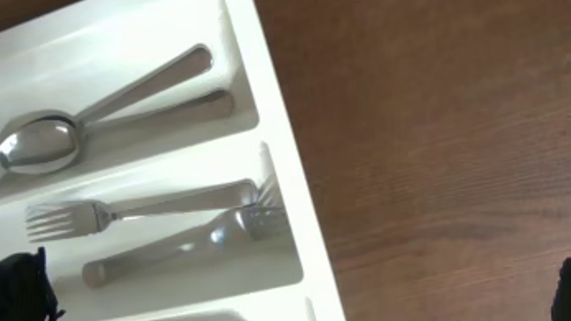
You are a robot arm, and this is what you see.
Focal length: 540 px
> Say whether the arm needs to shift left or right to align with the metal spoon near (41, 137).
Left.
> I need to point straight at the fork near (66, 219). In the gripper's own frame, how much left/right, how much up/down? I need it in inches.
Left by 7.3 in and down by 7.9 in.
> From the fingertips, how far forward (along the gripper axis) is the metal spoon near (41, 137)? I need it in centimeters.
Approximately 28.5 cm.
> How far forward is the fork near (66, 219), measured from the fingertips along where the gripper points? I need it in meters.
Approximately 0.267 m.
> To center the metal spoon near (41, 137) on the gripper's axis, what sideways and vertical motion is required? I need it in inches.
Left by 7.9 in and down by 5.3 in.
